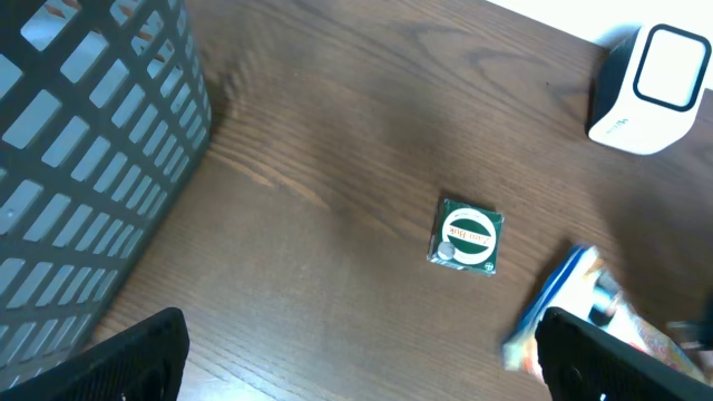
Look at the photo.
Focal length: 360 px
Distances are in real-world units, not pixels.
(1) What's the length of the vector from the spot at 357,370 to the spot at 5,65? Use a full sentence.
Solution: The estimated distance from the spot at 5,65 to the spot at 357,370 is 31.7 cm.
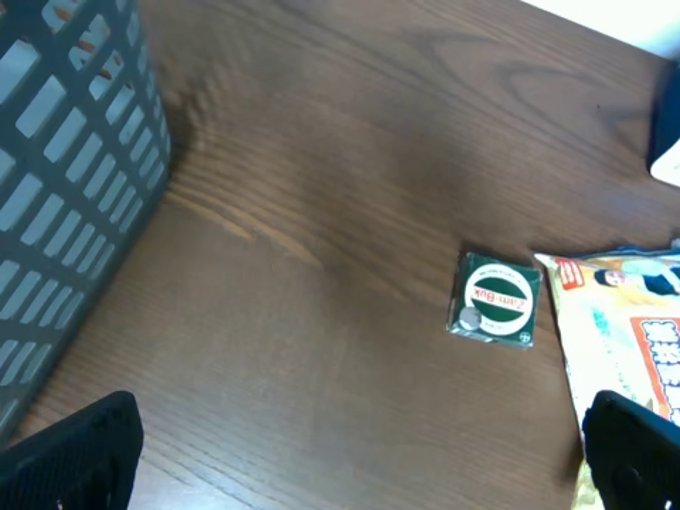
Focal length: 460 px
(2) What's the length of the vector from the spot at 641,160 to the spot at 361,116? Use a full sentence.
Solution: The estimated distance from the spot at 361,116 to the spot at 641,160 is 27.4 cm.
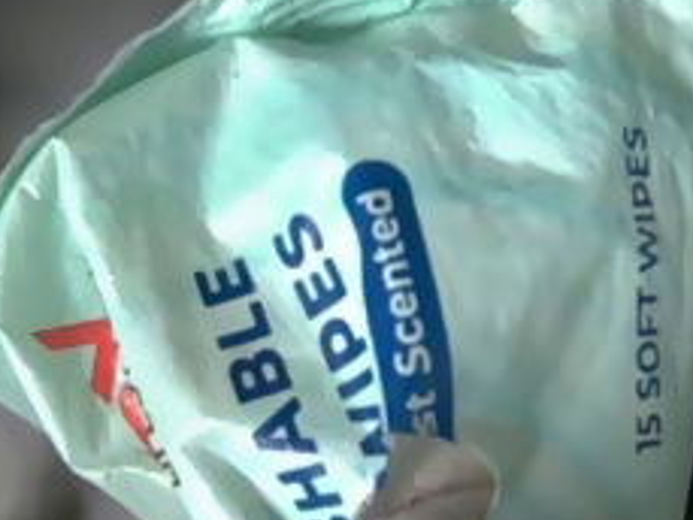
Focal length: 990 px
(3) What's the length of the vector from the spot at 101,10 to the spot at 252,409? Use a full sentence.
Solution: The estimated distance from the spot at 252,409 to the spot at 101,10 is 5.4 cm.
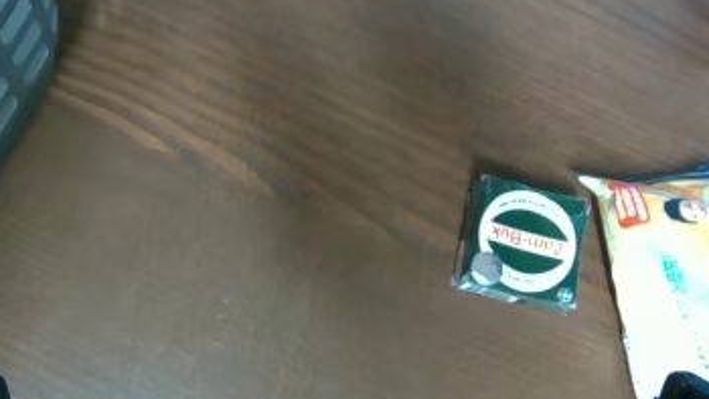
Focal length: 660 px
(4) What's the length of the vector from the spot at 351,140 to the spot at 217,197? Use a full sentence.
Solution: The estimated distance from the spot at 217,197 to the spot at 351,140 is 8.5 cm.
